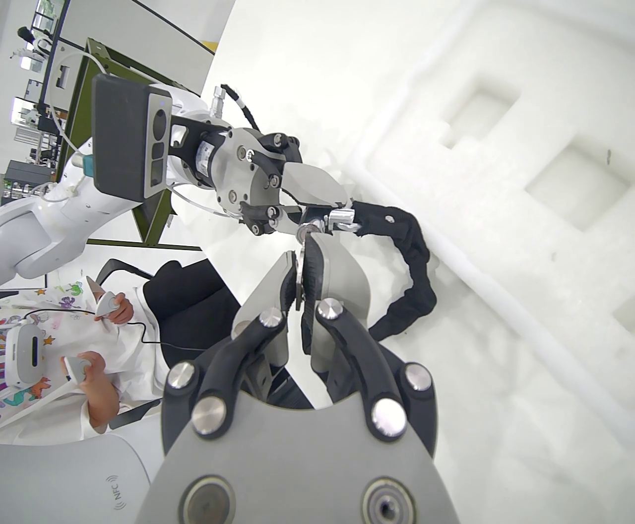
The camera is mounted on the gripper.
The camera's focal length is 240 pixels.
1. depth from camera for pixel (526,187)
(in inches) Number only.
6.5
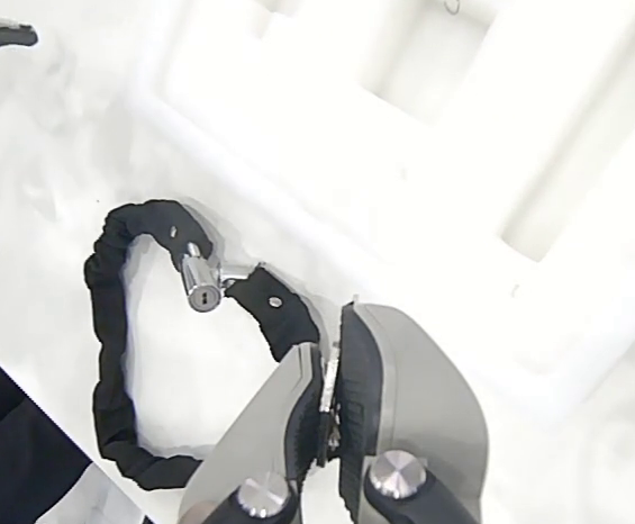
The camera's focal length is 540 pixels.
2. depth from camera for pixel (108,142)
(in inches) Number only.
16.6
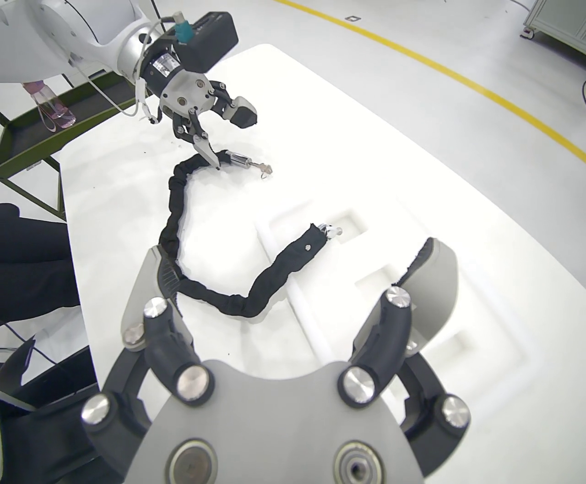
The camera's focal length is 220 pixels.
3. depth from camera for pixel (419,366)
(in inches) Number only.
3.1
